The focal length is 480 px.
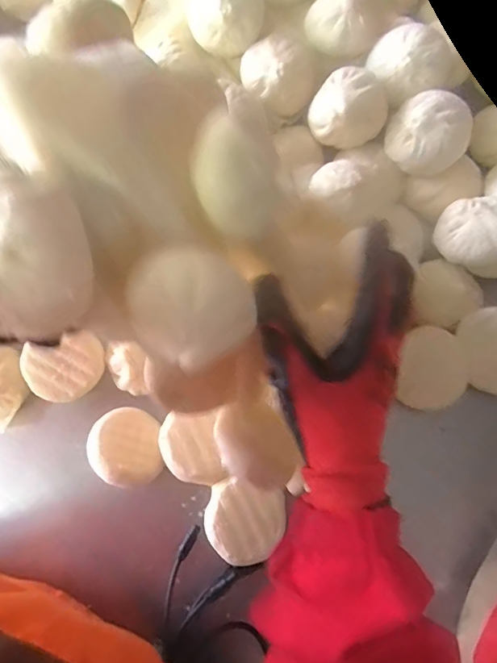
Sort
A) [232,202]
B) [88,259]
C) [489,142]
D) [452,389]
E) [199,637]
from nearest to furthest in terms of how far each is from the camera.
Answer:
1. [88,259]
2. [232,202]
3. [199,637]
4. [452,389]
5. [489,142]

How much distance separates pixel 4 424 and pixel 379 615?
0.42 meters

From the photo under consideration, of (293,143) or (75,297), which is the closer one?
(75,297)

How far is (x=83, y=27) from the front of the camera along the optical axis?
264 mm

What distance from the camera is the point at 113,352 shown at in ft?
1.60

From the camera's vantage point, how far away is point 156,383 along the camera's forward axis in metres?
0.34

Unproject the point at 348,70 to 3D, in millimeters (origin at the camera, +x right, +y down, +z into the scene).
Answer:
(100, -262, 483)

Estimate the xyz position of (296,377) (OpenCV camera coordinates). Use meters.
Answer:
(0.028, 0.027, 0.281)

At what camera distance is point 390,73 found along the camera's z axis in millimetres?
487

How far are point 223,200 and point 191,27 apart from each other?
1.111 ft

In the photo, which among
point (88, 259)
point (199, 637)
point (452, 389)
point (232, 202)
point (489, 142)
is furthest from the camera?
point (489, 142)

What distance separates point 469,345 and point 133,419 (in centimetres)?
33.5

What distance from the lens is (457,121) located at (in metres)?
0.47

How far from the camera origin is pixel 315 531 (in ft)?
0.89

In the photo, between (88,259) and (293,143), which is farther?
(293,143)

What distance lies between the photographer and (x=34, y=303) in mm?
229

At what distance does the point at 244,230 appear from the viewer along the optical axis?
0.946 feet

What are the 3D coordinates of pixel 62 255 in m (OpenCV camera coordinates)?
(-0.088, -0.036, 0.228)

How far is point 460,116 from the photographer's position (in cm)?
47.0

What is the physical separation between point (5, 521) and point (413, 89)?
1.985 feet

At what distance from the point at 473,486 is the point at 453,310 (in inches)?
7.00

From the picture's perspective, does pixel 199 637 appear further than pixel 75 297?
Yes

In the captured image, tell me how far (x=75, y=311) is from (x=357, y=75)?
39.3 cm
